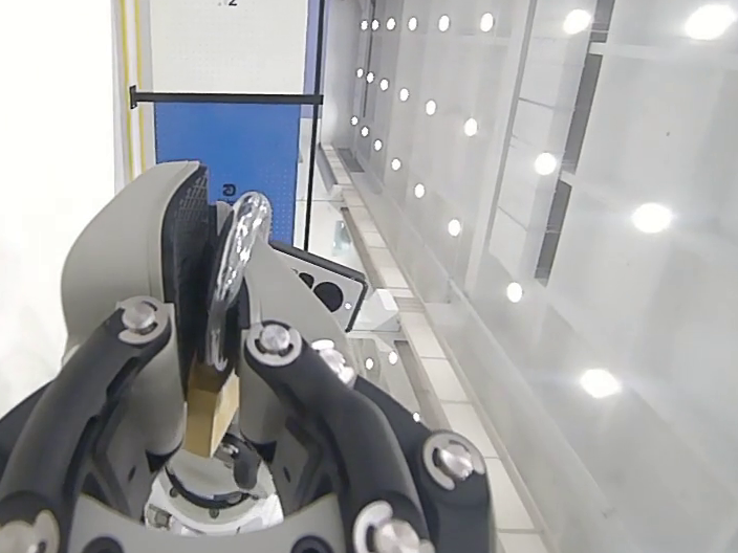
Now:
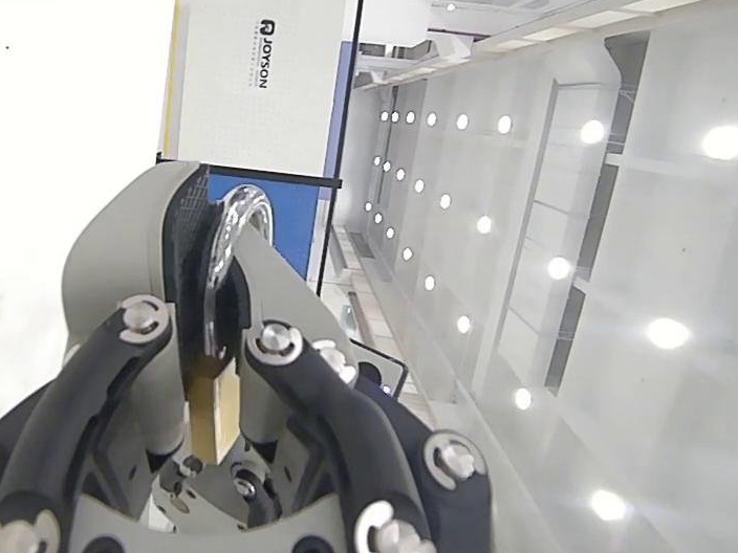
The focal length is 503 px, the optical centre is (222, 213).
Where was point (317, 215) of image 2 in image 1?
[300, 134]
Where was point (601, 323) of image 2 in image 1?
[588, 213]
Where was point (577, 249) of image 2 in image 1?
[563, 143]
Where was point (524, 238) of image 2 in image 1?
[510, 137]
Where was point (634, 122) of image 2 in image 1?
[617, 8]
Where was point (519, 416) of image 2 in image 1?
[511, 308]
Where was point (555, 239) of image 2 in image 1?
[541, 135]
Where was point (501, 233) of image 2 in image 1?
[488, 133]
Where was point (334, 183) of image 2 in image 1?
[316, 99]
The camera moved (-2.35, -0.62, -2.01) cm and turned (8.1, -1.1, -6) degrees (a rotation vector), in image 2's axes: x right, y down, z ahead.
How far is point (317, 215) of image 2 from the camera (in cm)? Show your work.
In image 1: (300, 134)
Lens distortion: small
Corrected for the turn = (300, 134) rotated by (-8.1, 1.1, 6) degrees = (313, 214)
Shift in x = 313 − 317 = -4 px, too small to triangulate
Depth ≈ 303.0 cm
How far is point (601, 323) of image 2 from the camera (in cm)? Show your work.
In image 1: (588, 213)
Lens distortion: too large to triangulate
Depth ≈ 724.8 cm
